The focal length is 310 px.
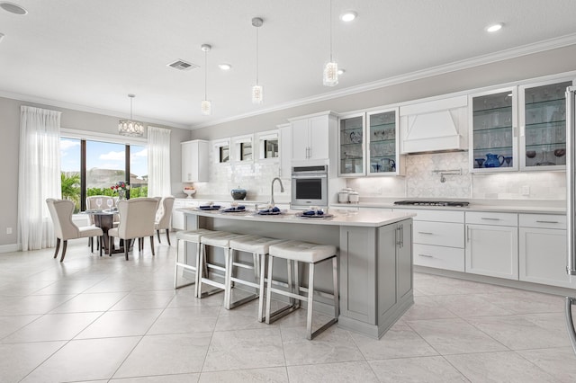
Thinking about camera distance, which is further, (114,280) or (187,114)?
(187,114)

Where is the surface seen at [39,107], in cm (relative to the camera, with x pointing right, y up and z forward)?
(-465, 157, 572)

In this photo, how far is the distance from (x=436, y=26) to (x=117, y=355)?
409 centimetres

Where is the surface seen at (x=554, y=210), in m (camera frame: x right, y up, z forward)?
(2.74, -0.20, 3.14)

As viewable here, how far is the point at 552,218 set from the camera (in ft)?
10.3

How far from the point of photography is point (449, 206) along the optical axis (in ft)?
12.4

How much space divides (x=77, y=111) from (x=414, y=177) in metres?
6.52

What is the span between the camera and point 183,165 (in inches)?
314

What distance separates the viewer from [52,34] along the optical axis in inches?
131

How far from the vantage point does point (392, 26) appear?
320 cm

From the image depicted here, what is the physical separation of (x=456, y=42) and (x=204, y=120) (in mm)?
5799

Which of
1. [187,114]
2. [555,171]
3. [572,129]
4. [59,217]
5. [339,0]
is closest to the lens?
[572,129]

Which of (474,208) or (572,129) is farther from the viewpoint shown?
(474,208)

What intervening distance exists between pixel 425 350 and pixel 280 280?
54.9 inches

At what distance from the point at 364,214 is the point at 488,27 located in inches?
95.6

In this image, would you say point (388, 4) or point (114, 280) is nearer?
point (388, 4)

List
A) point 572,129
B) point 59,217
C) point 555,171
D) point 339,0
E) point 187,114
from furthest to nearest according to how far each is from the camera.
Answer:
point 187,114 > point 59,217 > point 555,171 > point 339,0 > point 572,129

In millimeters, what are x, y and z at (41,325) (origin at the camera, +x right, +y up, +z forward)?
(-2020, -1104, 2510)

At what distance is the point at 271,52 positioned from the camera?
3.80 m

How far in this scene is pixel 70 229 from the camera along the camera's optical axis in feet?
15.8

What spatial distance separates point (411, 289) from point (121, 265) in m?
3.92

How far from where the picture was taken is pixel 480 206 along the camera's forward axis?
395cm

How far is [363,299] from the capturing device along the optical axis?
7.77 feet
